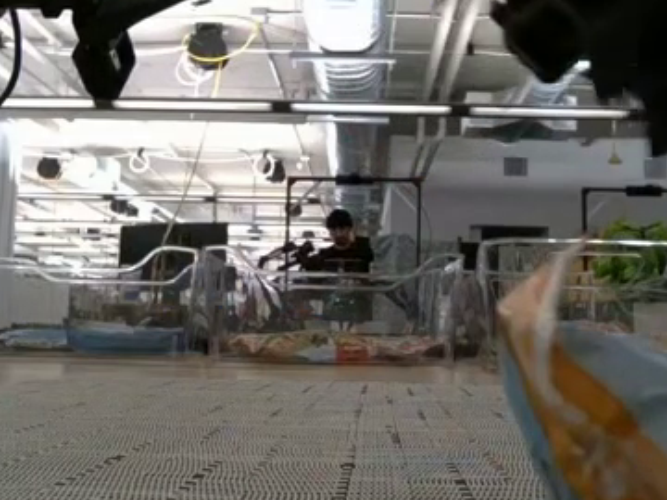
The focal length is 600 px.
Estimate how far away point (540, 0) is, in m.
0.321
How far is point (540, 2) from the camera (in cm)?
32.2
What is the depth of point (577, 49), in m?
0.341
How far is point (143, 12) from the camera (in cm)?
43.5
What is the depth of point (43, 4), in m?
0.423
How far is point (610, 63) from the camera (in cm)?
24.5
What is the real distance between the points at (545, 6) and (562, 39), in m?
0.023
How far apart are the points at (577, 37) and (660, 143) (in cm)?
10.4
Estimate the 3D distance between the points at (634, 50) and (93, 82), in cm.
39.2
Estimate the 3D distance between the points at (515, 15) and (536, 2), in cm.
1.2
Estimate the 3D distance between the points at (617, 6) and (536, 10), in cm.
8.4
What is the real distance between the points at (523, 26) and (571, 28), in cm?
2.6
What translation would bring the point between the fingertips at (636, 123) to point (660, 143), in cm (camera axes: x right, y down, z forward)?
1.5, 0.7, 0.9
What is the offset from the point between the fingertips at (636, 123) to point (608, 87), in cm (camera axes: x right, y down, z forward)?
-1.6, -1.2, -1.1
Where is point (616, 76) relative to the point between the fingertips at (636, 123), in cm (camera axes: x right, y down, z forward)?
-1.4, -1.6, -1.2
